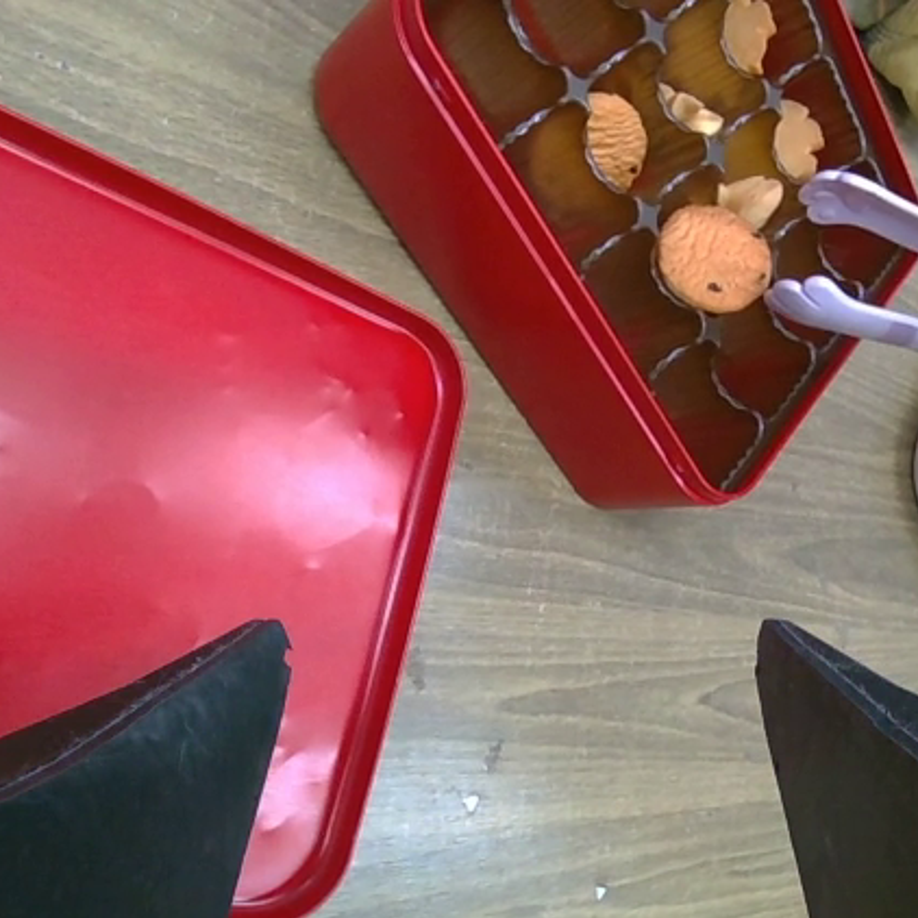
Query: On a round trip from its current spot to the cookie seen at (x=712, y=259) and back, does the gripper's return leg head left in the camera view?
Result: yes
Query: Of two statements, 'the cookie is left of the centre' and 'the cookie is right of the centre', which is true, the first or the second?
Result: the second
